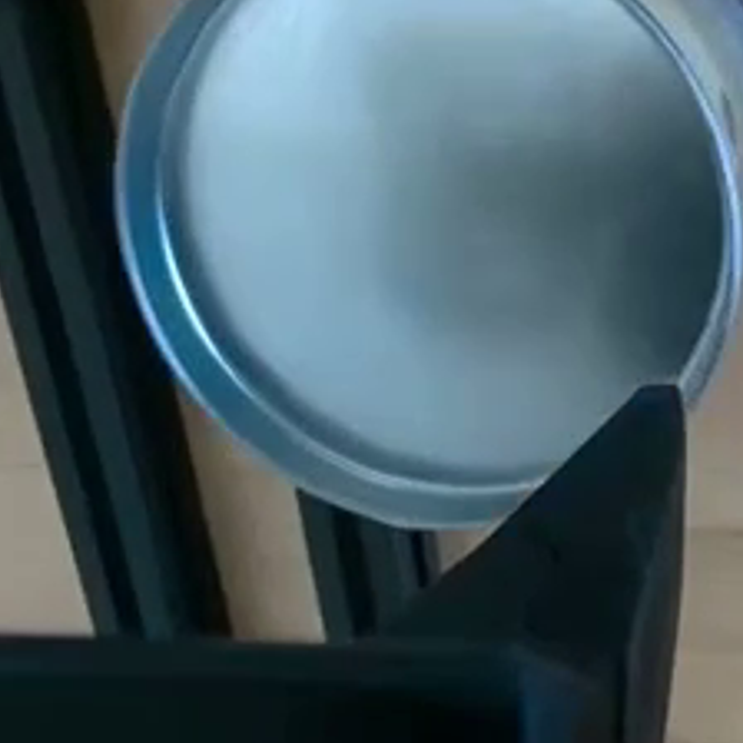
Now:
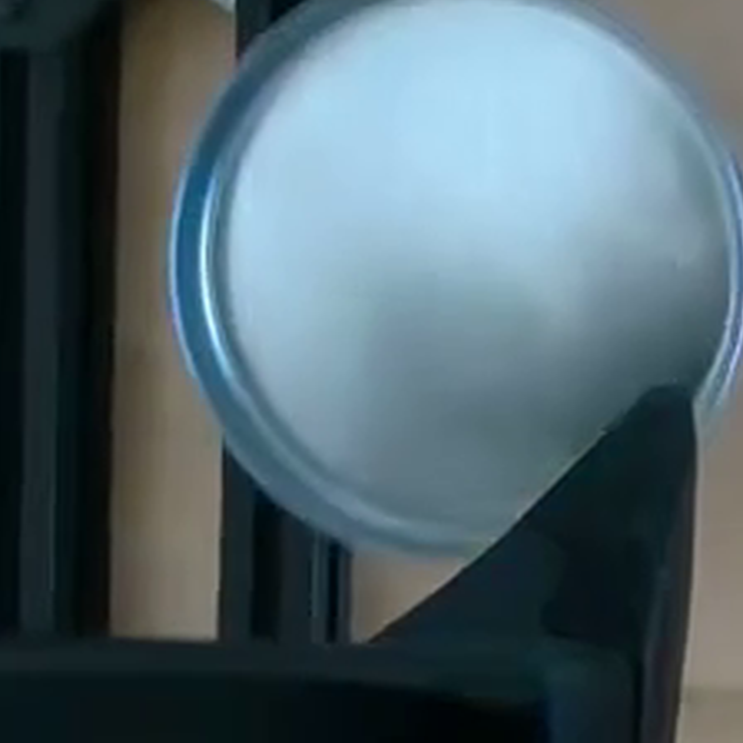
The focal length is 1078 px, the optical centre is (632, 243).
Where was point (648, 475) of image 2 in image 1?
on the gripper
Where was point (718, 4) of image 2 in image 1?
out of view
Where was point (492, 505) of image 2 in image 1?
[507, 456]
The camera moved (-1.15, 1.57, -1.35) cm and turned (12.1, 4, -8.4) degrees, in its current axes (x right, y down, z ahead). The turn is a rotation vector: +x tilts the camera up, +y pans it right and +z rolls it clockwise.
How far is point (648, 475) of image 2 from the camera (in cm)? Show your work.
In image 1: it moves with the camera, so can't triangulate
Depth by eye ≈ 8.2 cm
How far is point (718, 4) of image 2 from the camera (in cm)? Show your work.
In image 1: out of view, so can't triangulate
Depth by eye ≈ 21.2 cm
